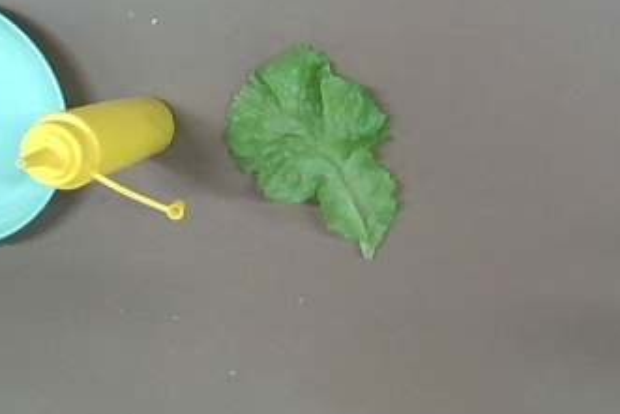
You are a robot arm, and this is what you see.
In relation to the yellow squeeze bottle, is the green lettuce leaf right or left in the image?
Right
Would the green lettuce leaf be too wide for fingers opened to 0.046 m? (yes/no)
Yes
